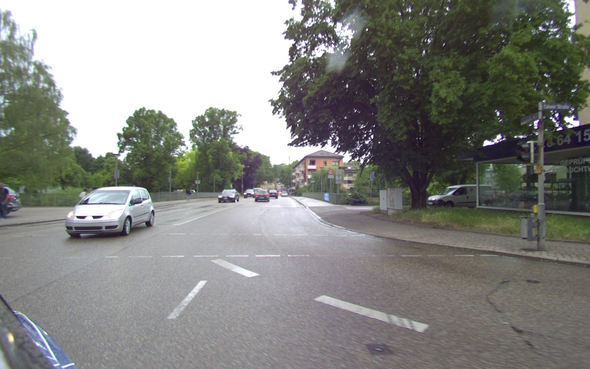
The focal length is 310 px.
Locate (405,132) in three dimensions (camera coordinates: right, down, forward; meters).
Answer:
(4.37, -1.98, 12.38)

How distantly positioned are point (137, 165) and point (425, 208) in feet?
218

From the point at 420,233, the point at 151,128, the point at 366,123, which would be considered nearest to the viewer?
the point at 420,233

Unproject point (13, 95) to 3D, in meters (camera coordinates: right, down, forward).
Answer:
(-29.23, -8.95, 31.84)

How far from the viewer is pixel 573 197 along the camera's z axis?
58.6ft

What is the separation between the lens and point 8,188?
14.2m

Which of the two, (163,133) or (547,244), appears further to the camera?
(163,133)

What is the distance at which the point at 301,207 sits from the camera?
2388 cm

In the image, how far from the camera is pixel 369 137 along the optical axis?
17.8 metres

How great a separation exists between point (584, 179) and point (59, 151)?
4525cm

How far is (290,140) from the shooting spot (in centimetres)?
1678

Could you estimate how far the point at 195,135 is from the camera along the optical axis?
76267mm

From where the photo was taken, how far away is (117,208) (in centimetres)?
997

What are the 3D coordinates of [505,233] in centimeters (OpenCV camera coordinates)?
(670, 152, 1006)

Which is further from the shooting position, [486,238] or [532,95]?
[532,95]

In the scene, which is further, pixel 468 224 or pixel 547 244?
pixel 468 224

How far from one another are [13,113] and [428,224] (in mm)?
37579

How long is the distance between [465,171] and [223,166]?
188 feet

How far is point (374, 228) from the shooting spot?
11936 millimetres

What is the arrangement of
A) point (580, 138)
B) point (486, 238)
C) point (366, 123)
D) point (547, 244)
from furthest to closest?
point (366, 123) > point (580, 138) > point (486, 238) > point (547, 244)

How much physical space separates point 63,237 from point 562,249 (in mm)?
12417

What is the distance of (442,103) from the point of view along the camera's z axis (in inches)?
421

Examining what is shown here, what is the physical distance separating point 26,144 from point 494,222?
39549mm
